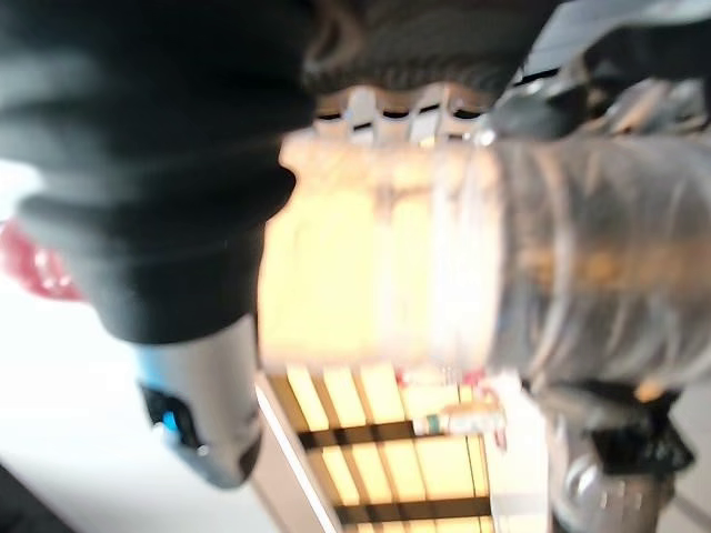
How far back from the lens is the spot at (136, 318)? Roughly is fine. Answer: 7 cm
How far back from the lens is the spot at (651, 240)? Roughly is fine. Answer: 9 cm
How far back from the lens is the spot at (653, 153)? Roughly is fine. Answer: 10 cm
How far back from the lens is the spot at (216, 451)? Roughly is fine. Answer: 9 cm
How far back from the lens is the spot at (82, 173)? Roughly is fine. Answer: 5 cm
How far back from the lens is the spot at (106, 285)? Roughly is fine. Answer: 6 cm
